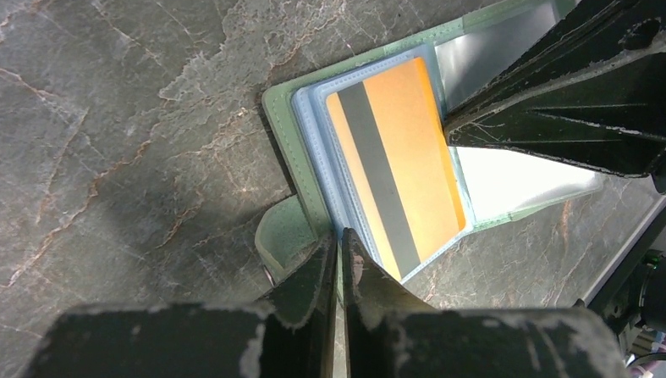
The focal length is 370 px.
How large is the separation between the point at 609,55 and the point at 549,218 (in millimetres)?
154

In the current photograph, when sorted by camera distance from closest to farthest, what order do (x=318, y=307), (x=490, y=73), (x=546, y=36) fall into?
(x=318, y=307)
(x=546, y=36)
(x=490, y=73)

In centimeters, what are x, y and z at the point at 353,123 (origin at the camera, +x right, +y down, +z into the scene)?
(0.8, -2.6, 14.4)

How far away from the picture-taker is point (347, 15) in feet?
0.485

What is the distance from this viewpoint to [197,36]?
0.401 feet

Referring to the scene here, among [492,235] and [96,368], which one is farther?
[492,235]

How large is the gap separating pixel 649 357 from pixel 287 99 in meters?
0.411

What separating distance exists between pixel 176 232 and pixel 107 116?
0.138 ft

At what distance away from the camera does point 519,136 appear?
0.154 meters

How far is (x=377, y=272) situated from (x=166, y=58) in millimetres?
94

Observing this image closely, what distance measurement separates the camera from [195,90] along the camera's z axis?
4.87 inches

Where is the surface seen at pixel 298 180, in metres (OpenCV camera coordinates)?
(-0.013, -0.003, 0.141)

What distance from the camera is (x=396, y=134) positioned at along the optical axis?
0.155 metres

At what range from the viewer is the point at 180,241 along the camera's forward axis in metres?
0.127

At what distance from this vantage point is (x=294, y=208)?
0.145 metres

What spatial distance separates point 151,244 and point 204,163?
0.105ft

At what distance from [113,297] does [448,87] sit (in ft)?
0.518

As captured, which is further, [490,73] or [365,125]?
[490,73]

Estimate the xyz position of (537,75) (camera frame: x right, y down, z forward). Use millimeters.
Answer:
(74, -41, 130)

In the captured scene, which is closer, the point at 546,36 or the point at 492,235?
the point at 546,36

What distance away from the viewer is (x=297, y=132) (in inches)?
5.48

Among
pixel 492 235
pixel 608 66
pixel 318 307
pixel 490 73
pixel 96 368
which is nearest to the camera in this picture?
pixel 96 368

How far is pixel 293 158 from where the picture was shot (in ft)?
0.457
